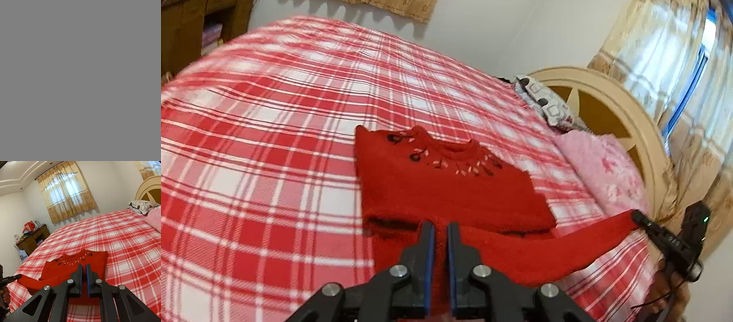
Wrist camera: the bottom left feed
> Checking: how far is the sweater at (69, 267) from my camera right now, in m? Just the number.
0.40
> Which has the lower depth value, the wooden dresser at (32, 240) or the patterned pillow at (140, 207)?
patterned pillow
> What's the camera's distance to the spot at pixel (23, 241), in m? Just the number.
1.62
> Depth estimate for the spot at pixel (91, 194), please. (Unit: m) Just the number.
1.81
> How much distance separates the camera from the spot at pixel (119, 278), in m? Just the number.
0.23
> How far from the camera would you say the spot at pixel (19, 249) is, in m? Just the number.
1.76
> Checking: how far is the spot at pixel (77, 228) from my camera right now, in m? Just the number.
1.02
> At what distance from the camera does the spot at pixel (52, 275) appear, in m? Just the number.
0.37
